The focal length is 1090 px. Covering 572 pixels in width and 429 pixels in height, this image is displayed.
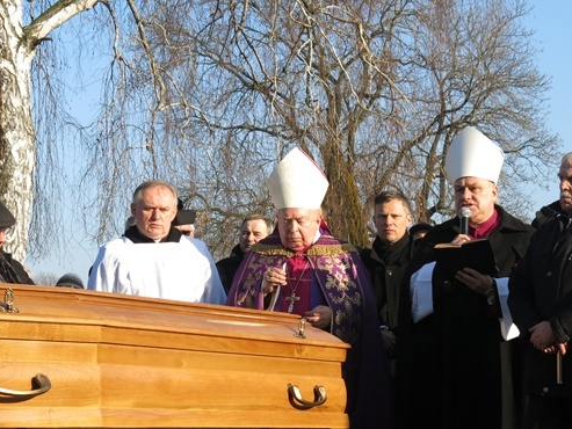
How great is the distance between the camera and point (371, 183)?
45.4ft

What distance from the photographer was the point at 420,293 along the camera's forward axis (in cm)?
668

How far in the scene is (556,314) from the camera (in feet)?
17.5

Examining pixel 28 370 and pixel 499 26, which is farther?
pixel 499 26

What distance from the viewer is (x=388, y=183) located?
50.0ft

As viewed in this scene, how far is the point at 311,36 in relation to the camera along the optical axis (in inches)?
408

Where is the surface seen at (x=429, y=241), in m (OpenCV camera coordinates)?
(0.90, 0.17, 6.81)

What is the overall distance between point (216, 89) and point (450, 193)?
10340mm

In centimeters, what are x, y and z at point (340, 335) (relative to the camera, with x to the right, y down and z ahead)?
(32, 71, 641)

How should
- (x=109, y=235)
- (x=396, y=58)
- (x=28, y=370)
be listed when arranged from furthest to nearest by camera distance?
(x=396, y=58) → (x=109, y=235) → (x=28, y=370)

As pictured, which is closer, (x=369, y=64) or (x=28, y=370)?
(x=28, y=370)

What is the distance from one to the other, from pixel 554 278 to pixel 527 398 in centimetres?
114

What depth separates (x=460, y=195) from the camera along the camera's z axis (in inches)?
255

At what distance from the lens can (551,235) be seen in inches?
223

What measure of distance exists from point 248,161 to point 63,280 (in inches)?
113

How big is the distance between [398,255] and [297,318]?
3338 millimetres

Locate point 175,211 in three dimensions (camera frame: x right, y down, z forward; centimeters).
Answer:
(-68, -2, 671)

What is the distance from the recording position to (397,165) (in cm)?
1340

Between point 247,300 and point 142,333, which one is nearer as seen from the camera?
point 142,333

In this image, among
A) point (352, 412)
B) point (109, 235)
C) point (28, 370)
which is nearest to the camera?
point (28, 370)

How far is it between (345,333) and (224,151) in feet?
15.5

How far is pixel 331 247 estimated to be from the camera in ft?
21.7

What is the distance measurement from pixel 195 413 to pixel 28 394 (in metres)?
0.68
